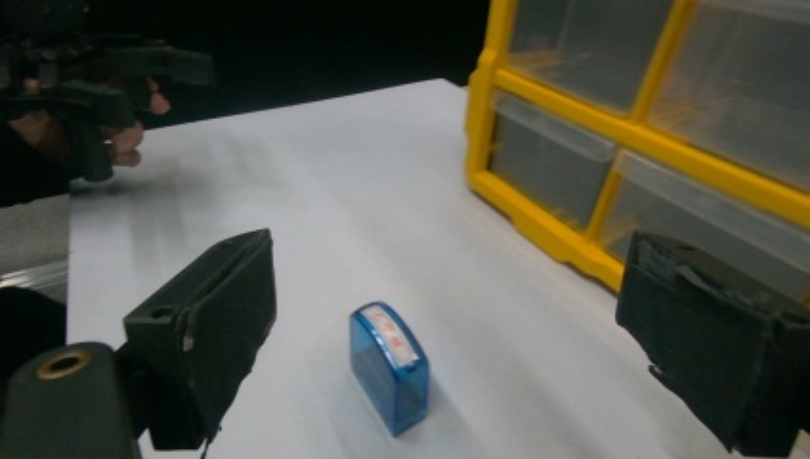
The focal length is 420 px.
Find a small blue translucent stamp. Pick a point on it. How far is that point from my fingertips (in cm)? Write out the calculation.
Where the fingertips would meet: pixel (437, 253), depth ~ 11.2 cm
Small blue translucent stamp: pixel (388, 360), depth ~ 19.3 cm
Ahead = object depth - fingertip depth = 19.3 - 11.2 = 8.1 cm
Right of the fingertips ~ -1.6 cm
Down from the fingertips ~ 5.5 cm
Straight-line distance = sqrt(ahead**2 + right**2 + down**2) = sqrt(8.1**2 + (-1.6)**2 + 5.5**2) = 9.9 cm
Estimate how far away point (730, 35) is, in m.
0.203
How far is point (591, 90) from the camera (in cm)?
27.6
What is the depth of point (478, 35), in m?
0.677
